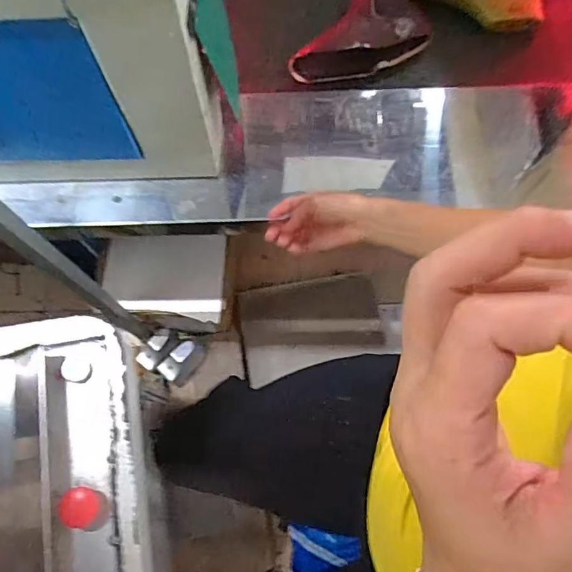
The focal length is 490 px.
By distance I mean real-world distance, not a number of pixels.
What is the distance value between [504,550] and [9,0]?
56.9 cm

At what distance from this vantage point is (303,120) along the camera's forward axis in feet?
2.641

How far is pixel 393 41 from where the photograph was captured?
846mm

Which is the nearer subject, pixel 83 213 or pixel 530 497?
pixel 530 497

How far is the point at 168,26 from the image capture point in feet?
1.604

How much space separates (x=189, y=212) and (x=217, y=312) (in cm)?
45.1

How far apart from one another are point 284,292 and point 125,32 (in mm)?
1014

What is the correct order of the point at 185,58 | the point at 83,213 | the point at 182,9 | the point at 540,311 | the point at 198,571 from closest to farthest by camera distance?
the point at 540,311 → the point at 182,9 → the point at 185,58 → the point at 83,213 → the point at 198,571

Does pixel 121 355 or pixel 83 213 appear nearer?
pixel 121 355

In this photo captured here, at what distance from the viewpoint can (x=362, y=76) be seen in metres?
0.861

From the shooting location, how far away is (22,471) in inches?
25.07

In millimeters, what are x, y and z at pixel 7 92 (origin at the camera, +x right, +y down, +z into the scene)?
(-333, -231, 575)

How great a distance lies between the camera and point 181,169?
29.40 inches

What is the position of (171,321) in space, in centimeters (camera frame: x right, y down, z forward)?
(-31.1, 9.8, 130.8)

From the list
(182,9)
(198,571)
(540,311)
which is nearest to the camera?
(540,311)

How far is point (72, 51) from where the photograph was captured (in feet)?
1.718

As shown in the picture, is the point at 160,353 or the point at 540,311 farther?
the point at 160,353

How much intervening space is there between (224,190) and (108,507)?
48.1 centimetres

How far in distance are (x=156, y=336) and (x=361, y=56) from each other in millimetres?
848

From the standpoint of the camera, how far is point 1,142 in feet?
2.124

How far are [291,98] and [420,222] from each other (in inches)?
15.11

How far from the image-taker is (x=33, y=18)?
48.0 cm

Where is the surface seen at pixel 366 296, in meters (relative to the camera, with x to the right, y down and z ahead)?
(0.236, 0.033, 1.451)
